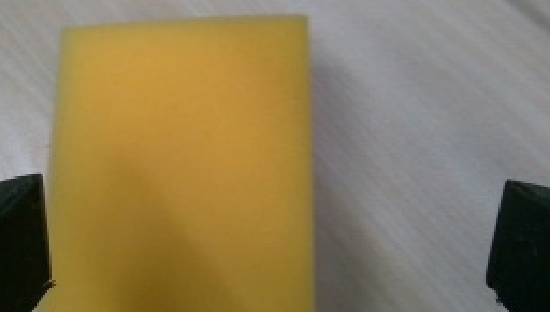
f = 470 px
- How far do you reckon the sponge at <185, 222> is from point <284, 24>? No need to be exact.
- ~58 millimeters
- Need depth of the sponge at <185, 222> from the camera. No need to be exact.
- ~113 millimeters
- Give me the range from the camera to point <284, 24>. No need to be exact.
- ~124 millimeters
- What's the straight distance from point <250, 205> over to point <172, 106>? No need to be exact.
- ~33 millimeters
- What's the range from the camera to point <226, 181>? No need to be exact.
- ~115 millimeters
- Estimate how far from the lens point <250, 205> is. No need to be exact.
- ~114 millimeters
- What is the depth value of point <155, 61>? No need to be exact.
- ~122 millimeters
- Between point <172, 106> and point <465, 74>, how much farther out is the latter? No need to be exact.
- ~36 millimeters
